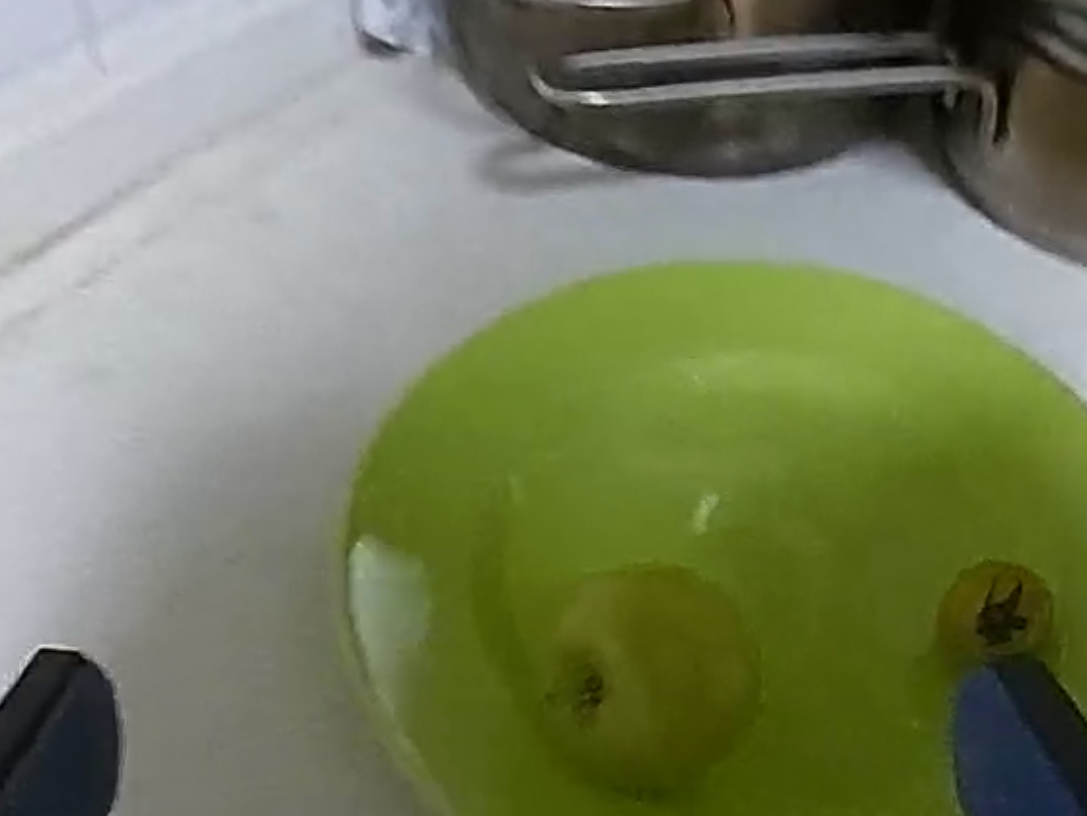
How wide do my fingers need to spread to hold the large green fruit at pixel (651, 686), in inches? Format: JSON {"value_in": 1.8}
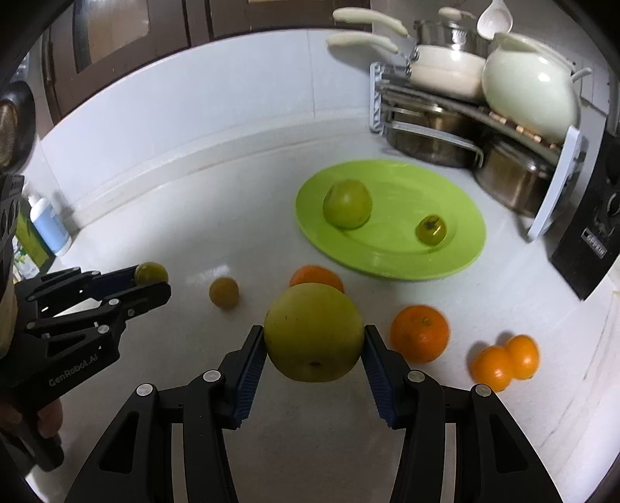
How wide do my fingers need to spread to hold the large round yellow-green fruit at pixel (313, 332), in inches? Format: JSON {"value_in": 1.8}
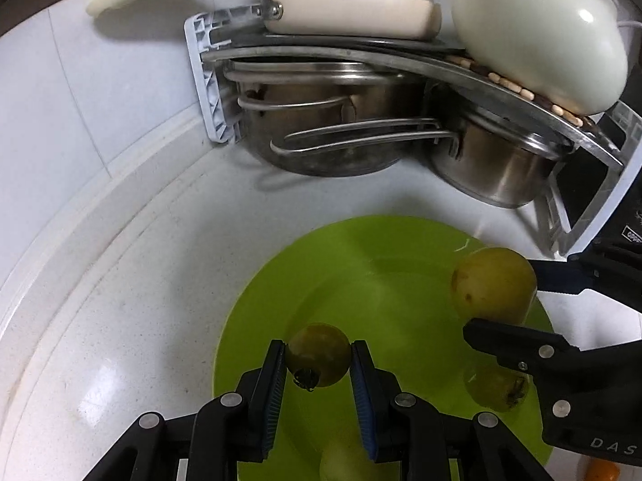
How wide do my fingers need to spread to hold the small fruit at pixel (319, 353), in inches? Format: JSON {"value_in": 1.0}
